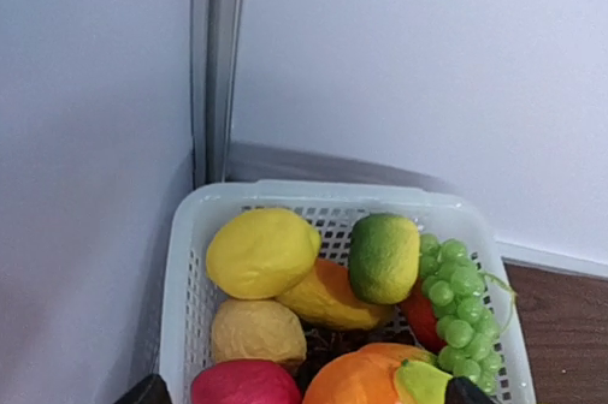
the yellow lemon-like fruit located at (261,254) grip opening: 6.6 centimetres
depth order the yellow lemon-like fruit located at (261,254) vs the white basket - farther: the white basket
